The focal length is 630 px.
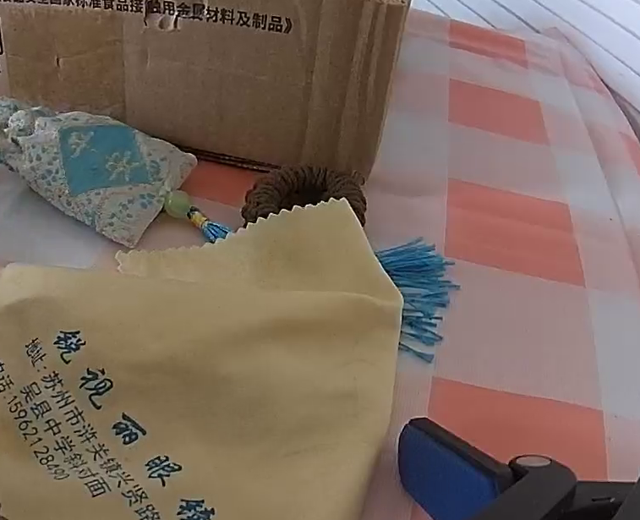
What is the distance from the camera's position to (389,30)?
0.196 m

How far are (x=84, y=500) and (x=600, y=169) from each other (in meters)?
0.278

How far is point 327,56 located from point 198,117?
5.5cm

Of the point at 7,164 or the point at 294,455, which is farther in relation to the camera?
the point at 7,164

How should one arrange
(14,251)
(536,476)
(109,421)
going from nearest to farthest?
(536,476) → (109,421) → (14,251)

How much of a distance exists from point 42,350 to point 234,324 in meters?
0.051

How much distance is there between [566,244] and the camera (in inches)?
9.32

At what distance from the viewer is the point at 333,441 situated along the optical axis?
0.149 meters

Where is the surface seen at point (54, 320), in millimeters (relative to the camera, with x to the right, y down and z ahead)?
(-70, 16, 157)

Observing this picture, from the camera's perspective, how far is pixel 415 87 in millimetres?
328

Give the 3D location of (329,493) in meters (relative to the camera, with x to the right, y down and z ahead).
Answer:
(0.003, 0.053, 0.137)

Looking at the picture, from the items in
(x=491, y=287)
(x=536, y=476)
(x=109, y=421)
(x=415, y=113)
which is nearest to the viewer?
(x=536, y=476)

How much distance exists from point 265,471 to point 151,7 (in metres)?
0.157

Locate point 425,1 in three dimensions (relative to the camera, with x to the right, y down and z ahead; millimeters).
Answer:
(142, -320, 738)

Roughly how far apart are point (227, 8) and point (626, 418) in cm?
18.3

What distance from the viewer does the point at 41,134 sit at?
201mm

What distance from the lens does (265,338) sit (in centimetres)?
16.2

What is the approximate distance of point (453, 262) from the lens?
0.217 m

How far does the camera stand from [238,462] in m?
0.142

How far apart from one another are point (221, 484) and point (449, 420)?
0.210ft

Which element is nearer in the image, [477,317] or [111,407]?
[111,407]

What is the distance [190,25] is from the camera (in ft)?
0.672

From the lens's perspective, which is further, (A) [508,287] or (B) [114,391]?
(A) [508,287]
